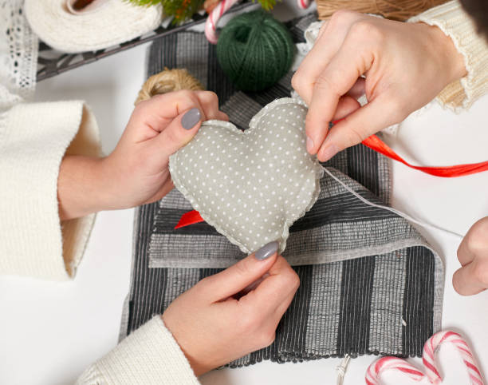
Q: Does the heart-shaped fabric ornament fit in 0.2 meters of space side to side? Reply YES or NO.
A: YES
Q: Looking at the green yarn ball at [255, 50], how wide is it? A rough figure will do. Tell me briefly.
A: Something like 0.09 meters.
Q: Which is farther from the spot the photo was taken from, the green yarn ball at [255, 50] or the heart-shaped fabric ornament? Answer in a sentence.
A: I think the green yarn ball.
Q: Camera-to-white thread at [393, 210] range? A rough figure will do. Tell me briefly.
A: Around 0.74 meters.
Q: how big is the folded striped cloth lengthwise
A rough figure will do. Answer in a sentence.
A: I'd guess 0.39 meters.
